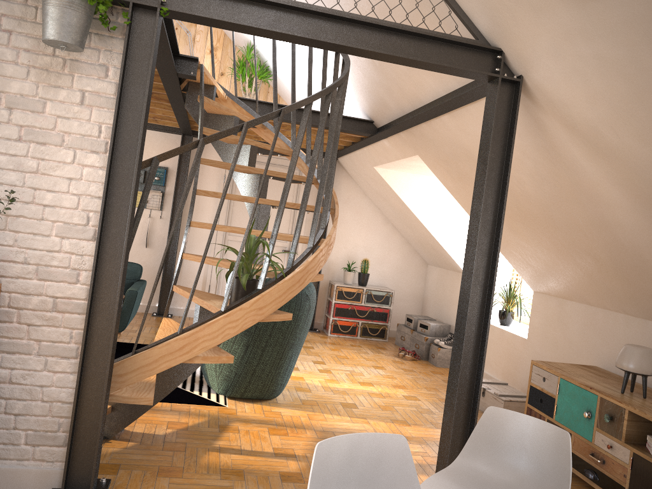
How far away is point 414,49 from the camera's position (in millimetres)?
2988

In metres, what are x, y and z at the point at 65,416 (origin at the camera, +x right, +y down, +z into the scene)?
(-1.25, 0.94, 2.71)

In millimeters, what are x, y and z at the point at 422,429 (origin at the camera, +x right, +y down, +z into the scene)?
(733, 1587, 4286)

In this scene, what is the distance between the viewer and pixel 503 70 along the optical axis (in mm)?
3092

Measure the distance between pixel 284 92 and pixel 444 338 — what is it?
12.0ft

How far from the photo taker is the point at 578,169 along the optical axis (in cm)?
329

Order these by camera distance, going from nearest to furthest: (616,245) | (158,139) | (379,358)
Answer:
(616,245), (379,358), (158,139)

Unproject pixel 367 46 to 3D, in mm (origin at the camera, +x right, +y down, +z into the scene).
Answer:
(217, -904, 2936)

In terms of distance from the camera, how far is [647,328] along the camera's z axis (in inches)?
158

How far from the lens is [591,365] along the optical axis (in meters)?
4.40

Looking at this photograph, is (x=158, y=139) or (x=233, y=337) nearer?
(x=233, y=337)

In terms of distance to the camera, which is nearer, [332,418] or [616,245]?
[616,245]

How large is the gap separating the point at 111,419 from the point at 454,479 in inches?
88.2

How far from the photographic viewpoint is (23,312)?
8.76 feet

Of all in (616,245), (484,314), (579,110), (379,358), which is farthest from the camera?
(379,358)

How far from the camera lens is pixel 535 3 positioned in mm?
2581

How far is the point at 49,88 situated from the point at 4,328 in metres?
1.15

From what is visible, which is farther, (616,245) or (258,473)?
(616,245)

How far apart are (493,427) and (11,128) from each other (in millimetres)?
2467

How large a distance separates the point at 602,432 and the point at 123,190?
3139 millimetres

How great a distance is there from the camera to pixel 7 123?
2.64m

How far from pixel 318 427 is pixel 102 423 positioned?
1759 mm

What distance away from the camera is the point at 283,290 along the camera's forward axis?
3.26m
